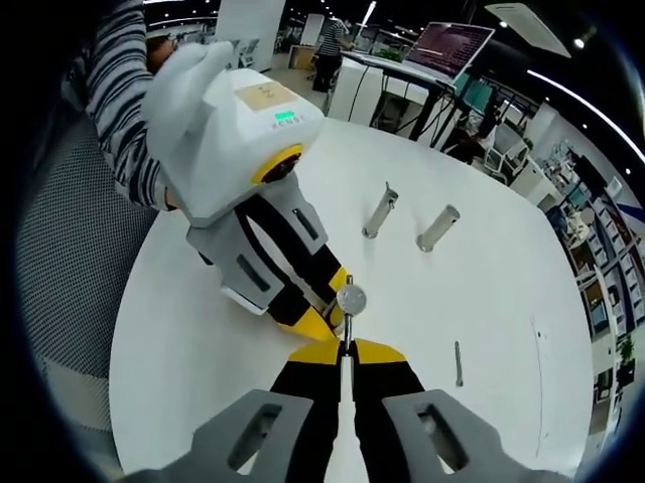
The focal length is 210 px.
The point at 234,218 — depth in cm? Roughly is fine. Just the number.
11
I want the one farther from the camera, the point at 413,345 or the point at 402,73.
point at 402,73
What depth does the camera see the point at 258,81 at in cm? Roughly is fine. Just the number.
6
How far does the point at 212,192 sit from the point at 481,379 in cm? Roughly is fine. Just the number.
30
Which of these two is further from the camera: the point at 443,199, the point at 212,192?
point at 443,199
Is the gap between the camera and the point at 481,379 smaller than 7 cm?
no
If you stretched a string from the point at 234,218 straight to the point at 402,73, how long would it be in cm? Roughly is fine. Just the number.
48
